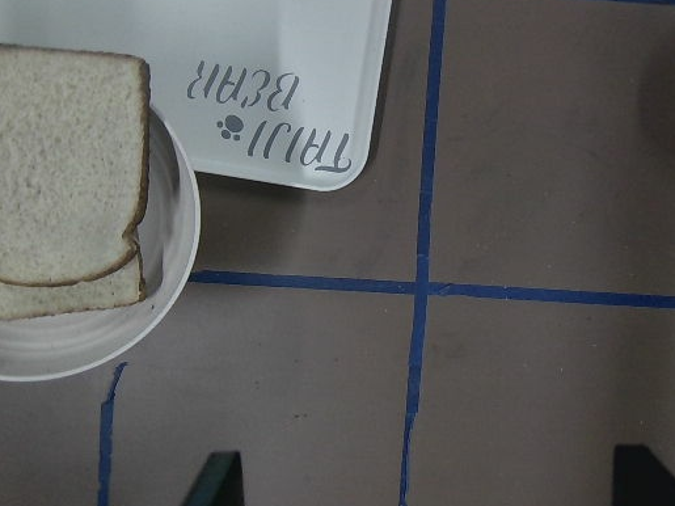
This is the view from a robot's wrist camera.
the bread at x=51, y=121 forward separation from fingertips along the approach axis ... 16.1 cm
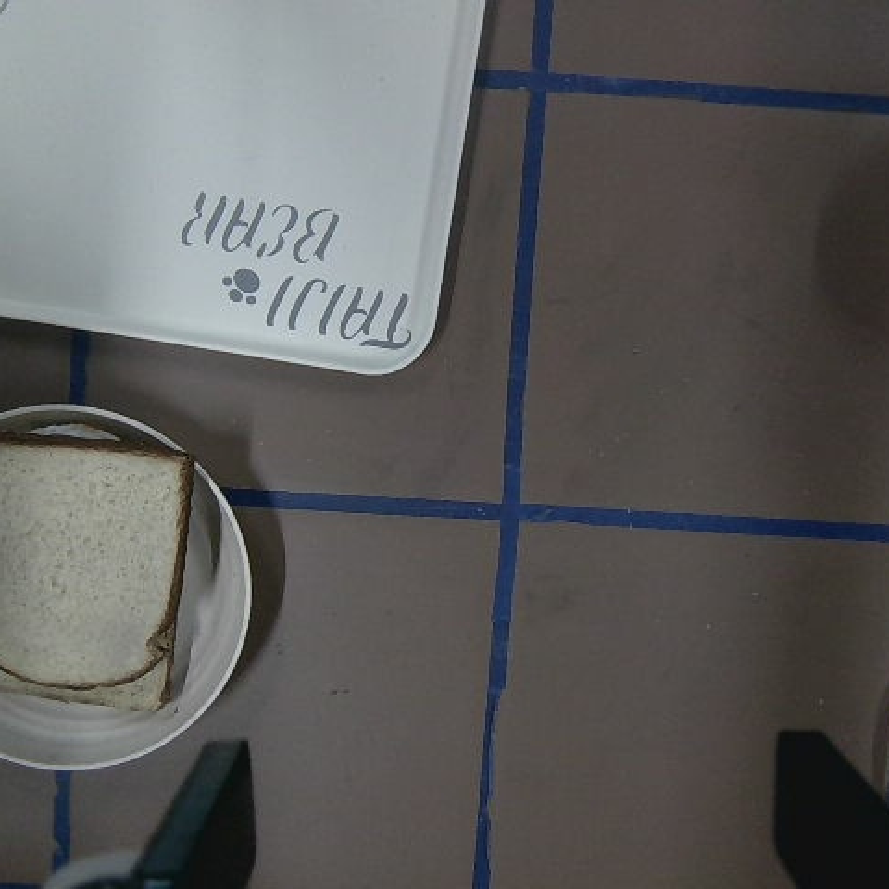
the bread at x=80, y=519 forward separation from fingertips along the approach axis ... 27.7 cm
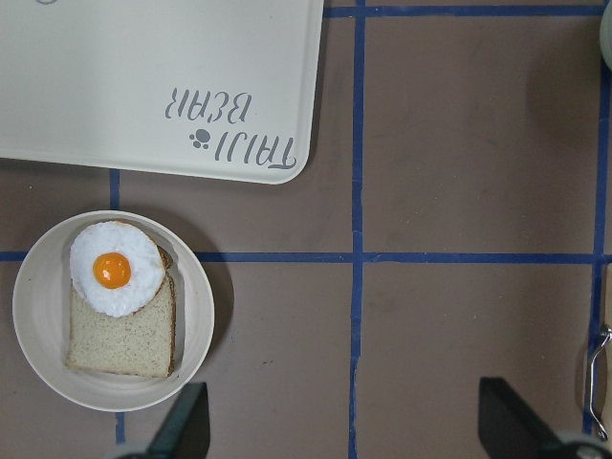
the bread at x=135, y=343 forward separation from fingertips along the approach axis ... 27.4 cm
